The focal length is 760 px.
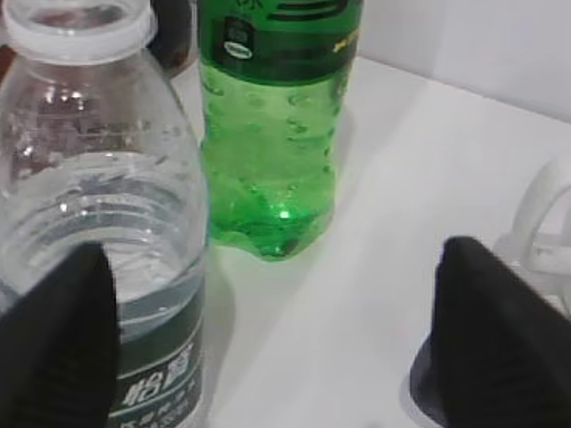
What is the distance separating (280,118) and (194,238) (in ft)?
0.299

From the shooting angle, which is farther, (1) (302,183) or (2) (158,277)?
(1) (302,183)

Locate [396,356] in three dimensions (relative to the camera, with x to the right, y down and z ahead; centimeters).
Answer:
(4.1, 5.2, 28.6)

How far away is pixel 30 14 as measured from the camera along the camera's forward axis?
0.150 m

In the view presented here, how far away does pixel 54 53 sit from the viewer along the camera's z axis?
153mm

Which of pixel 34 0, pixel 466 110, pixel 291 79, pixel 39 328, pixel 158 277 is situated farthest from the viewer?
pixel 466 110

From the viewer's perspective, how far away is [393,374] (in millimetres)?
280

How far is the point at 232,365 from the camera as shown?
0.277 m

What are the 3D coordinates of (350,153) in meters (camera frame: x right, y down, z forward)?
(0.032, -0.030, 0.374)

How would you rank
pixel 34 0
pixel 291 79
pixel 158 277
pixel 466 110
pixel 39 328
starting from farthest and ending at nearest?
pixel 466 110 > pixel 291 79 > pixel 158 277 > pixel 34 0 > pixel 39 328

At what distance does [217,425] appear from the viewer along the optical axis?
0.850ft

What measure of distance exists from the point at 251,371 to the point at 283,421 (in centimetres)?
2.2

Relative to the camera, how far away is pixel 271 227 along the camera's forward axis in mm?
309

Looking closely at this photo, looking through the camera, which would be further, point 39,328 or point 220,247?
point 220,247

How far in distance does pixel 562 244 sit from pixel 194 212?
187mm

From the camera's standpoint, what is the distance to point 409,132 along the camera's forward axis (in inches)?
15.35

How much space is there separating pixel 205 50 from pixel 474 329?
182mm

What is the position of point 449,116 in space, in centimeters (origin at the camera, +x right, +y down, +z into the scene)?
(8.8, -5.2, 40.3)

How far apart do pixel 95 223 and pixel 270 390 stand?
0.387 feet

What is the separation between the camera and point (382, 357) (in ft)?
0.933

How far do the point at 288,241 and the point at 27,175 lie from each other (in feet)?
0.515

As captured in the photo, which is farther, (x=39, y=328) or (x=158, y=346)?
(x=158, y=346)

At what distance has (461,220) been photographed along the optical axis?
34.4 cm
